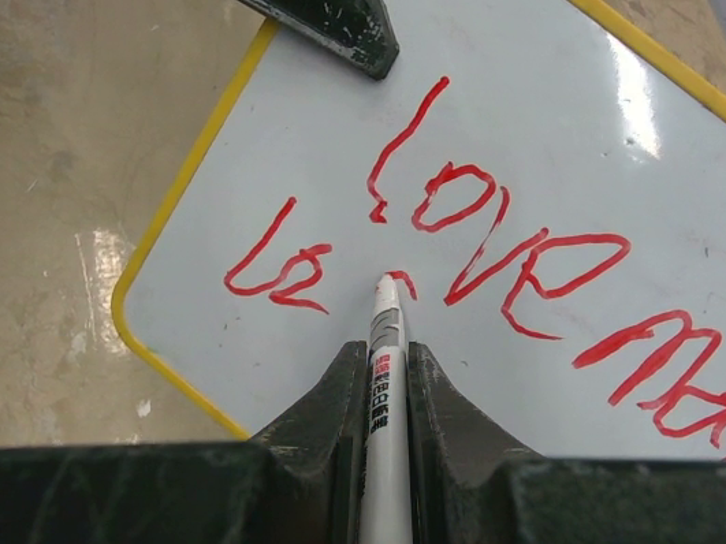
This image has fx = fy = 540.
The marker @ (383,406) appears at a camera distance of 11.0 cm.
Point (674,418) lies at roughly 18.0 cm from the camera.
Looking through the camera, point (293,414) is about 9.3 cm away.
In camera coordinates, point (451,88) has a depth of 18.0 cm.
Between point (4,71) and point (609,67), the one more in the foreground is point (609,67).
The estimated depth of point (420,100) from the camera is 18.3 cm.
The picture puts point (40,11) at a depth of 42.3 cm.
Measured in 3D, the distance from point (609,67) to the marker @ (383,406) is 13.4 cm.
